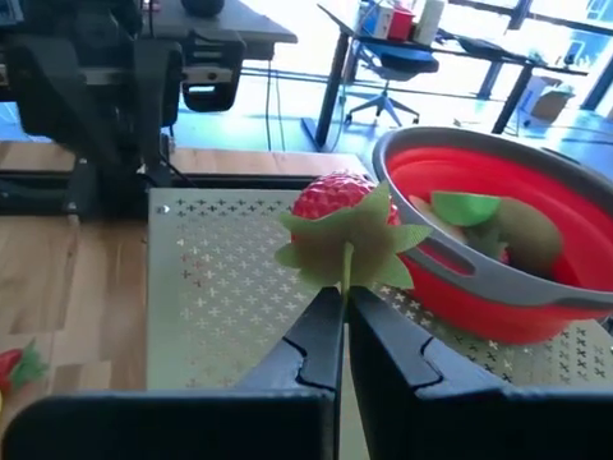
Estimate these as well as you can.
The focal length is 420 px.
Operator: distance camera point [331, 290]
I need it in cm. Round it. Tell me briefly.
Robot: About 10 centimetres.
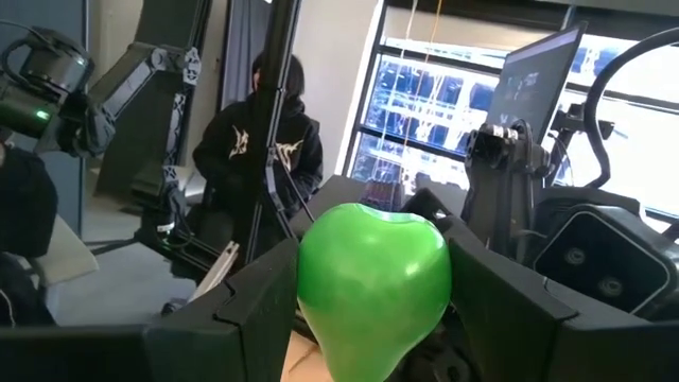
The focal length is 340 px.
Operator: distance camera point [51, 344]
I need it in cm. Round it. Tell me briefly.
Robot: About 3 centimetres.
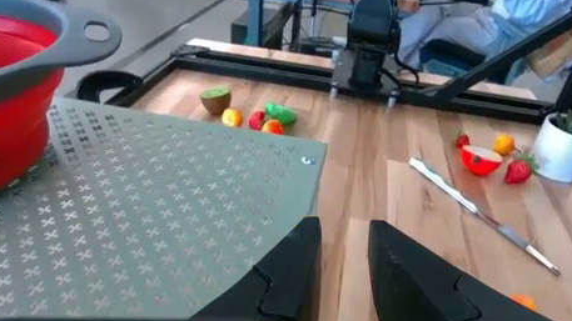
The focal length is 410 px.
Operator: distance camera point [86, 305]
I need it in cm. Round it. Tell me briefly.
Robot: About 18 centimetres.
